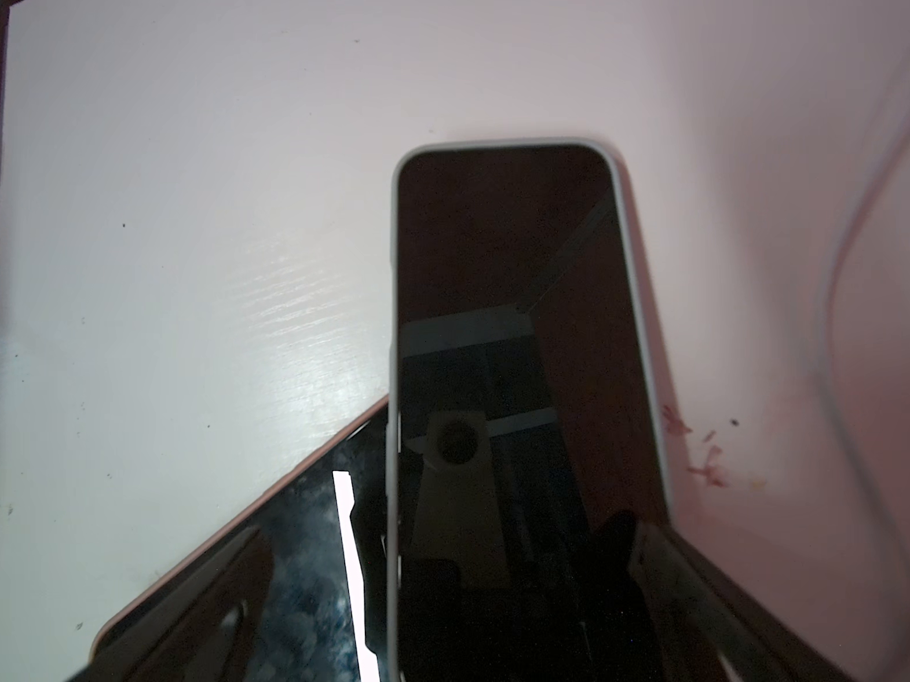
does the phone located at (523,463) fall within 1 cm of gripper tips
no
